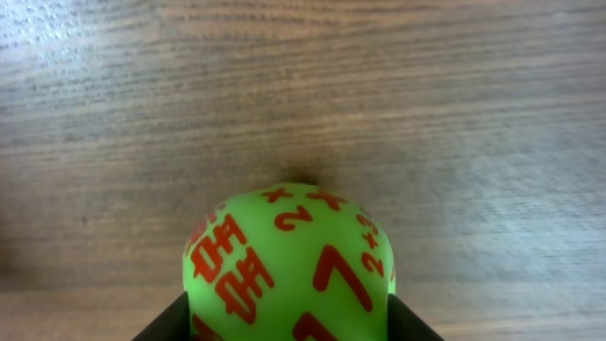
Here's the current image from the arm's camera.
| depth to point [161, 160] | 0.13 metres. |
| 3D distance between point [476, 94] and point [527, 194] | 0.04 metres. |
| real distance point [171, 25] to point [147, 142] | 0.04 metres. |
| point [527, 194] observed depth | 0.13 metres. |
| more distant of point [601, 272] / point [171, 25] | Point [601, 272]. |
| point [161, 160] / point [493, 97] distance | 0.11 metres. |
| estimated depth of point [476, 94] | 0.12 metres. |
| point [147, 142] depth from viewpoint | 0.13 metres. |
